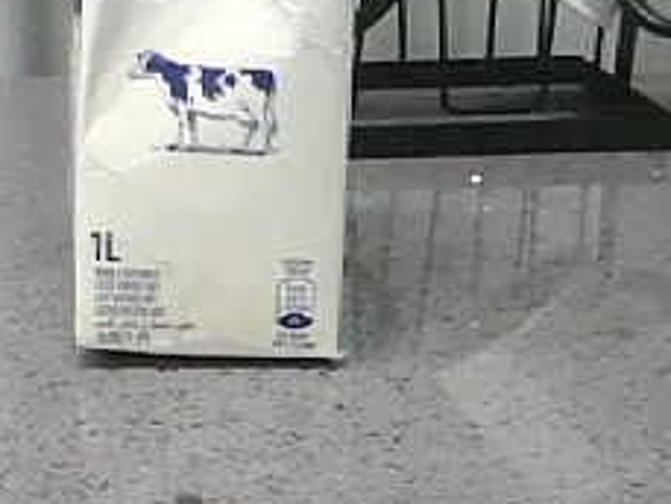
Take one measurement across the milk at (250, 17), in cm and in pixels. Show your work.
Actual span: about 7.2 cm
Edges: (73, 21), (355, 16)
Apparent span = sqrt((355 - 73)^2 + (21 - 16)^2) = 282 px
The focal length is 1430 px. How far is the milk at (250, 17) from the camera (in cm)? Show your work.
Distance from the camera = focal length * actual span / apparent span = 1430 * 7.2 / 282 = 36.5 cm
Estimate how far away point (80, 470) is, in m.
0.349
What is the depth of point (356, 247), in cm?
49.9
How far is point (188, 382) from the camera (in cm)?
39.7
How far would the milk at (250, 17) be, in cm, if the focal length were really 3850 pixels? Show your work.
Distance from the camera = focal length * actual span / apparent span = 3850 * 7.2 / 282 = 98.3 cm
